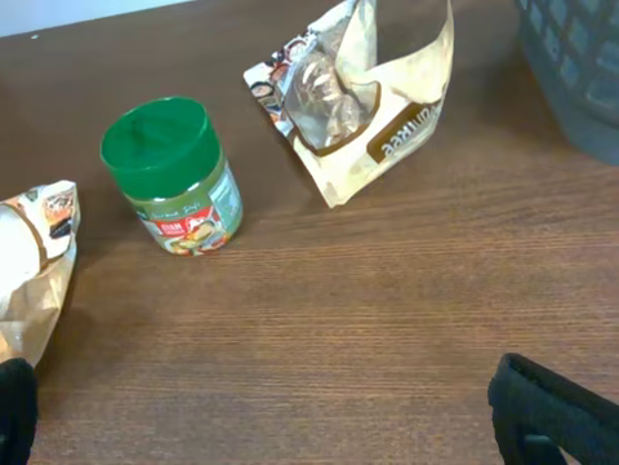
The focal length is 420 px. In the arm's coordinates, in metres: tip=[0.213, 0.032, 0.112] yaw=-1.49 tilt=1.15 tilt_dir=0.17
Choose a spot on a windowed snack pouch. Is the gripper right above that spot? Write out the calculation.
Windowed snack pouch: pixel (365, 96)
Where the gripper would land: below the image
Offset right in the image ≈ 0.043 m
Offset up in the image ≈ 0.228 m
Image right, in the arm's axes = (cos(yaw), sin(yaw)) = (cos(-1.49), sin(-1.49)) = (0.081, -0.997)
Image up, in the arm's axes = (-sin(yaw), cos(yaw)) = (0.997, 0.081)
Move = offset right × image right + offset up × image up = 0.043 × (0.081, -0.997) + 0.228 × (0.997, 0.081) = (0.231, -0.024) m
Target = tip + move = (0.213, 0.032) + (0.231, -0.024) = (0.444, 0.008) m
Distance to move = √(0.231² + (-0.024)²) = 0.232 m
Lined up (within 0.02 m)? 0.232 ≥ 0.02, so no
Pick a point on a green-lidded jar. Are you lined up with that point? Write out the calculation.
Green-lidded jar: pixel (168, 175)
Where the gripper would land: below the image
Offset right in the image ≈ -0.073 m
Offset up in the image ≈ 0.134 m
Image right, in the arm's axes = (cos(yaw), sin(yaw)) = (cos(-1.49), sin(-1.49)) = (0.081, -0.997)
Image up, in the arm's axes = (-sin(yaw), cos(yaw)) = (0.997, 0.081)
Move = offset right × image right + offset up × image up = -0.073 × (0.081, -0.997) + 0.134 × (0.997, 0.081) = (0.128, 0.084) m
Target = tip + move = (0.213, 0.032) + (0.128, 0.084) = (0.341, 0.116) m
Distance to move = √(0.128² + 0.084²) = 0.153 m
Lined up (within 0.02 m)? 0.153 ≥ 0.02, so no
